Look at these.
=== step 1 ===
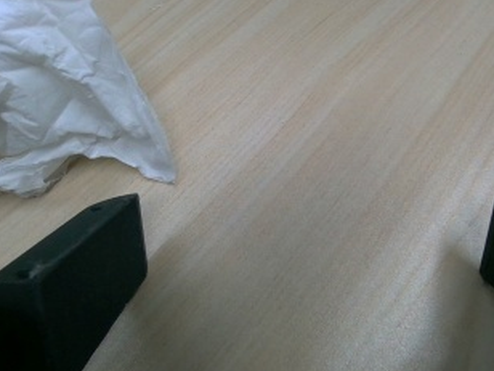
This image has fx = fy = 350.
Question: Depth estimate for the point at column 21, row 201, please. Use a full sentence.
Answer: Seen from the camera, the point at column 21, row 201 lies at a depth of 11.5 centimeters.

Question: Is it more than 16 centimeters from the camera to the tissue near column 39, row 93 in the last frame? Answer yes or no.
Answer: No

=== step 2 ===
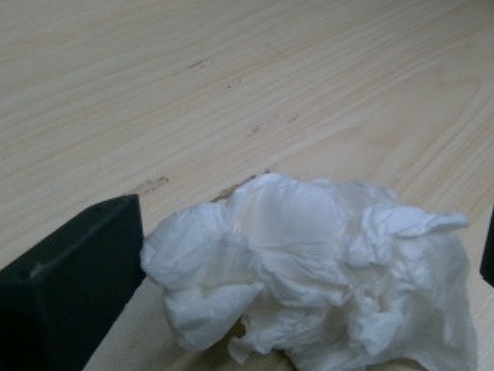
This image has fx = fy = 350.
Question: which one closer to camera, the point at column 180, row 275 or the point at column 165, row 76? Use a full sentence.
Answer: Comparing the point at column 180, row 275 with the point at column 165, row 76, the nearer to the camera is the point at column 180, row 275.

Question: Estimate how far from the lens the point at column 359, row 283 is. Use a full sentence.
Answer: The scene depth at the point at column 359, row 283 is 8.4 centimeters.

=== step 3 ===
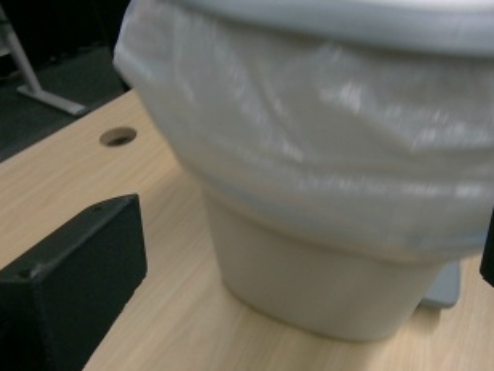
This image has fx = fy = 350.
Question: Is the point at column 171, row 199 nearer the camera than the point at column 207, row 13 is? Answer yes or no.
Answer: No

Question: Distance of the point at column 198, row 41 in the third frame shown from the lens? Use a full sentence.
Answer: The image puts the point at column 198, row 41 in the third frame shown at a depth of 14.0 centimeters.

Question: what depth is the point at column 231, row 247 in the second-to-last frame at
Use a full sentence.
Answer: The scene depth at the point at column 231, row 247 in the second-to-last frame is 8.6 centimeters.

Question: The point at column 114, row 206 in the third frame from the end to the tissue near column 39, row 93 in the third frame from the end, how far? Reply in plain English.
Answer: Straight-line distance, the point at column 114, row 206 in the third frame from the end to the tissue near column 39, row 93 in the third frame from the end: 4.1 centimeters.

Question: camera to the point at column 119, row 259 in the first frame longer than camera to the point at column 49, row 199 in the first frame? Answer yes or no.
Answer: No

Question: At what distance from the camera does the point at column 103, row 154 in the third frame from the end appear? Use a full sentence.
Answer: Relative to the camera, the point at column 103, row 154 in the third frame from the end sits at a depth of 11.2 centimeters.

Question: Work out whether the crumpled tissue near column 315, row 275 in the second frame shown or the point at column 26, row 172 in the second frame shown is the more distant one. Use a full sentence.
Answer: Between the crumpled tissue near column 315, row 275 in the second frame shown and the point at column 26, row 172 in the second frame shown, the object deeper in the scene is the point at column 26, row 172 in the second frame shown.

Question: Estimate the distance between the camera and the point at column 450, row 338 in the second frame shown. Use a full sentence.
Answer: Along the camera's viewing axis, the point at column 450, row 338 in the second frame shown is 9.9 centimeters out.

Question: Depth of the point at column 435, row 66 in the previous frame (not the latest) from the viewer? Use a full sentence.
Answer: The estimated depth of the point at column 435, row 66 in the previous frame (not the latest) from the camera is 19.8 centimeters.

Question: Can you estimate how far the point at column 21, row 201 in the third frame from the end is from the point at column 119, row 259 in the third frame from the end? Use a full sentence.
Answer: In the real scene, the point at column 119, row 259 in the third frame from the end and the point at column 21, row 201 in the third frame from the end are separated by 5.9 centimeters, point to point.

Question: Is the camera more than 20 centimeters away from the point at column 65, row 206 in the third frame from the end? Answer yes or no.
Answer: No

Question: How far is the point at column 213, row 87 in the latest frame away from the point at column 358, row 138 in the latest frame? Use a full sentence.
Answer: The distance from the point at column 213, row 87 in the latest frame to the point at column 358, row 138 in the latest frame is 6.1 centimeters.

